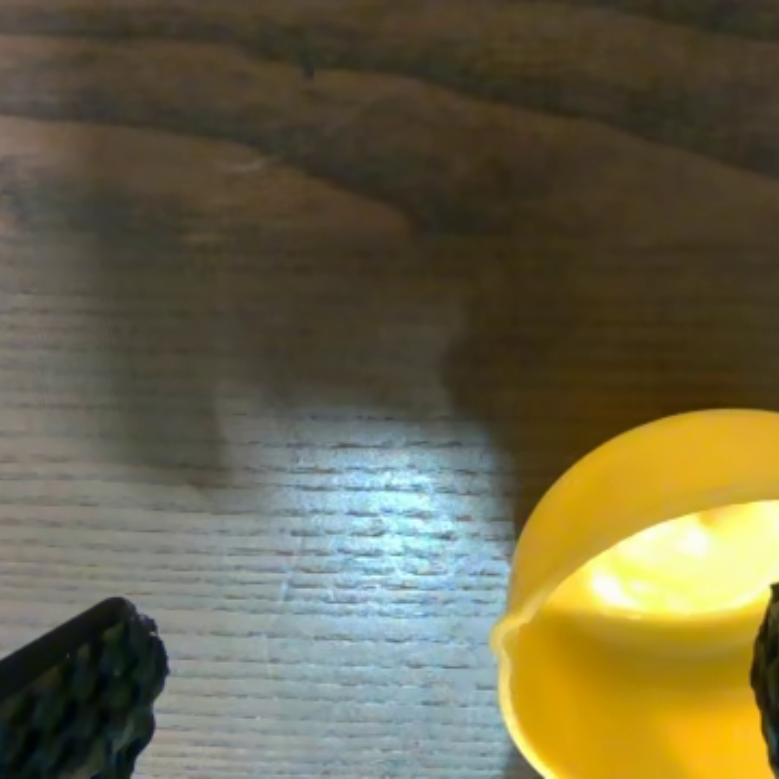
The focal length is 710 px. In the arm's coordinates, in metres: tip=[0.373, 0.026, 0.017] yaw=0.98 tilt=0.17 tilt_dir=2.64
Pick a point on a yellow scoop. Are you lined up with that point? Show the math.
Yellow scoop: at (678, 576)
Going straight down, the gripper lands at: (457, 542)
Gap right in the picture ~ 0.037 m
Gap up in the picture ~ -0.003 m
Picture right, in the arm's axes = (cos(yaw), sin(yaw)) = (cos(0.98), sin(0.98)) = (0.557, 0.830)
Picture up, in the arm's axes = (-sin(yaw), cos(yaw)) = (-0.830, 0.557)
Move = gap right * picture right + gap up * picture up = 0.037 * (0.557, 0.830) + (-0.003) * (-0.830, 0.557) = (0.023, 0.029) m
Goal = tip + move = (0.373, 0.026) + (0.023, 0.029) = (0.396, 0.055) m
Length of the move = sqrt(0.023**2 + 0.029**2) = 0.037 m
Lined up (within 0.02 m)? 0.037 >= 0.02, so no
